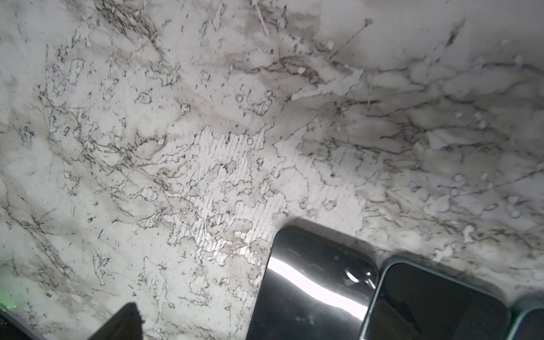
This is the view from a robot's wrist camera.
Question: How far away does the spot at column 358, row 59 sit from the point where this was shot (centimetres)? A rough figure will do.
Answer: 18 centimeters.

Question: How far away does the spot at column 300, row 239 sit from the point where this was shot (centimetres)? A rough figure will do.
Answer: 19 centimeters.

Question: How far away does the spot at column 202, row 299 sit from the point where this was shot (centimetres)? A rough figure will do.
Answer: 22 centimeters.

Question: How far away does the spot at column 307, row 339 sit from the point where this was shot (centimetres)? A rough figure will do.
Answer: 19 centimeters.

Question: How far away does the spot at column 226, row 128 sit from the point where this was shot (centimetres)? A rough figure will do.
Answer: 20 centimeters.

